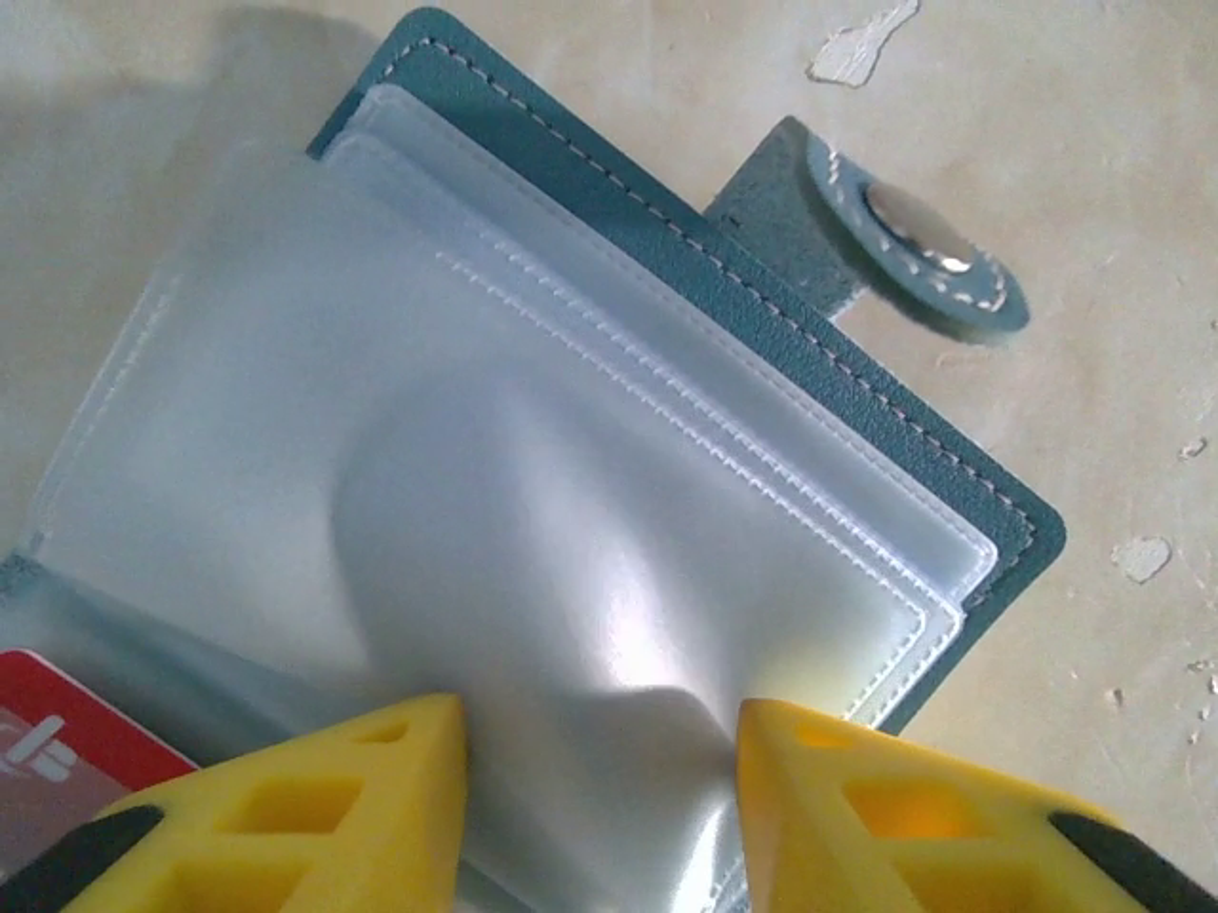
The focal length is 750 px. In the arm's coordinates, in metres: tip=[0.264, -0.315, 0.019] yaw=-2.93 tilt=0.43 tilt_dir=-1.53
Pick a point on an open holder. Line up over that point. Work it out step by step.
Open holder: pixel (798, 345)
Spot straight below the gripper: (602, 735)
Offset right in the picture ≈ 0.024 m
Offset up in the picture ≈ 0.048 m
Picture right, in the arm's axes = (cos(yaw), sin(yaw)) = (cos(-2.93), sin(-2.93)) = (-0.978, -0.210)
Picture up, in the arm's axes = (-sin(yaw), cos(yaw)) = (0.210, -0.978)
Move = offset right × picture right + offset up × picture up = 0.024 × (-0.978, -0.210) + 0.048 × (0.210, -0.978) = (-0.013, -0.052) m
Goal = tip + move = (0.264, -0.315) + (-0.013, -0.052) = (0.251, -0.367) m
Length of the move = √((-0.013)² + (-0.052)²) = 0.054 m
Lined up to begin with (within 0.02 m)? 0.054 ≥ 0.02, so no
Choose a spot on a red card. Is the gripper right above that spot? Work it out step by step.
Red card: pixel (48, 742)
Spot straight below the gripper: (602, 735)
Offset right in the picture ≈ -0.066 m
Offset up in the picture ≈ 0.001 m
Picture right, in the arm's axes = (cos(yaw), sin(yaw)) = (cos(-2.93), sin(-2.93)) = (-0.978, -0.210)
Picture up, in the arm's axes = (-sin(yaw), cos(yaw)) = (0.210, -0.978)
Move = offset right × picture right + offset up × picture up = -0.066 × (-0.978, -0.210) + 0.001 × (0.210, -0.978) = (0.065, 0.013) m
Goal = tip + move = (0.264, -0.315) + (0.065, 0.013) = (0.329, -0.302) m
Length of the move = √(0.065² + 0.013²) = 0.066 m
Lined up (within 0.02 m)? 0.066 ≥ 0.02, so no
